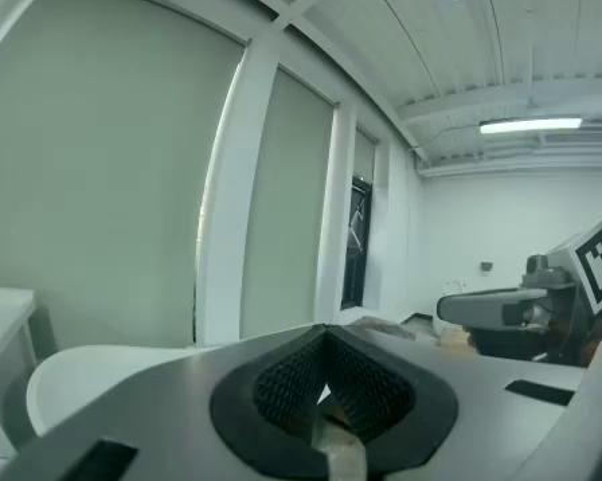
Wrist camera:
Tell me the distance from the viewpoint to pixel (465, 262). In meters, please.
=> 2.749 m
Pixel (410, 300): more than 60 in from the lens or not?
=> yes
